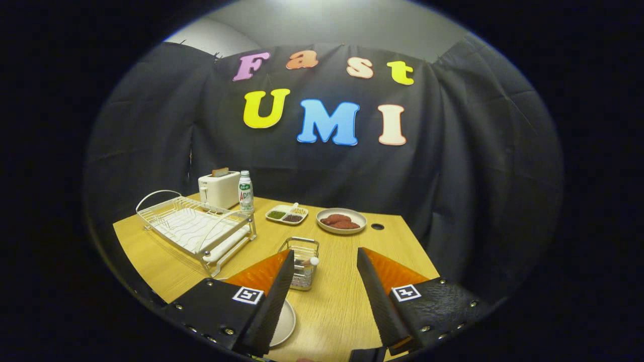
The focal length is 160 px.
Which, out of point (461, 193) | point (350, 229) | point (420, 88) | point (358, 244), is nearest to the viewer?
point (358, 244)

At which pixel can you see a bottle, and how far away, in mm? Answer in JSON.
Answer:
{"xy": [245, 192], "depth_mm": 609}

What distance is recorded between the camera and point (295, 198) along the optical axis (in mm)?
969

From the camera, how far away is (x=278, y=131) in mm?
889

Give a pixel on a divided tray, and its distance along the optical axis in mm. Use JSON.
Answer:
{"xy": [287, 214], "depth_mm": 661}

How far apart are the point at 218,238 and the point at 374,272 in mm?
347

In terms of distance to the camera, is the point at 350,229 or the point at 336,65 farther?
the point at 336,65

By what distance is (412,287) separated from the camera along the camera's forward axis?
65mm

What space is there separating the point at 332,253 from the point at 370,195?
1.850 feet

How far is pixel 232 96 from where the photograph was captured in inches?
32.57

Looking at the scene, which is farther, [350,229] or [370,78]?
[370,78]

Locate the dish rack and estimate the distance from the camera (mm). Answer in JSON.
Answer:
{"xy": [197, 229], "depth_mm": 412}

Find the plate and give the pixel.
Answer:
(283, 324)

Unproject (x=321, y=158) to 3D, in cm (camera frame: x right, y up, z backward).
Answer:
(-3.0, 19.1, -92.0)

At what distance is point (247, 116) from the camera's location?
0.86 meters

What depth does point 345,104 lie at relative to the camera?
84.9 centimetres

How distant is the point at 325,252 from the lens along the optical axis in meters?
0.45

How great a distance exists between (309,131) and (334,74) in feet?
1.61

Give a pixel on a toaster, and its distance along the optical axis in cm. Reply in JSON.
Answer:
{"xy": [219, 189], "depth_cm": 56.8}

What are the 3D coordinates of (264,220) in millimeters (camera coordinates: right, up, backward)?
(-245, -149, -608)

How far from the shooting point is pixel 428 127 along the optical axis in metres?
0.79

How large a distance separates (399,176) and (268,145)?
78.6cm

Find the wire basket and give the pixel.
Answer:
(301, 262)
